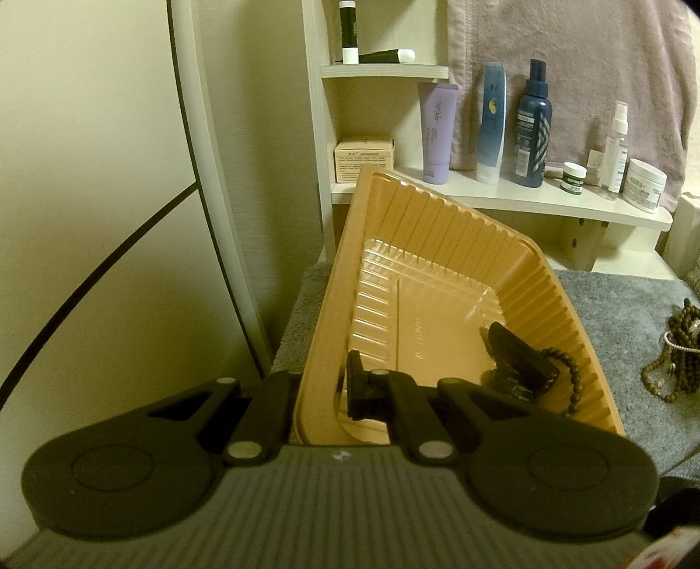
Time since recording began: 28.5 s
**Question:** Estimate how far from the lens the black hair clip near 521,368 is. A rough figure will do.
**Answer:** Roughly 21 centimetres.

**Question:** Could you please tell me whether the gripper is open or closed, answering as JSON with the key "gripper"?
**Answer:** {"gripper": "closed"}

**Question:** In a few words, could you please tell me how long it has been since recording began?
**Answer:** 28.5 seconds

**Question:** Depth of the orange tray near 438,228 from the viewer? A rough figure will do.
**Answer:** Roughly 30 centimetres.

**Question:** The spot at 199,326 vs the spot at 291,270: is the first one nearer the camera? (Y/N)
**Answer:** Y.

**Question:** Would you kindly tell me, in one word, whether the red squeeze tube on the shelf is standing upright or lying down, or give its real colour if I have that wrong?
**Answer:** Purple

**Question:** distance from camera to the spot at 137,197? A rough figure will do.
**Answer:** Roughly 27 centimetres.

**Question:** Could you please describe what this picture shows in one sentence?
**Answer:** A black gripper is in front of a tilted yellow-orange plastic tray holding a dark object and a beaded bracelet, with a grey fuzzy surface, more beads and a shelf of toiletries behind it.

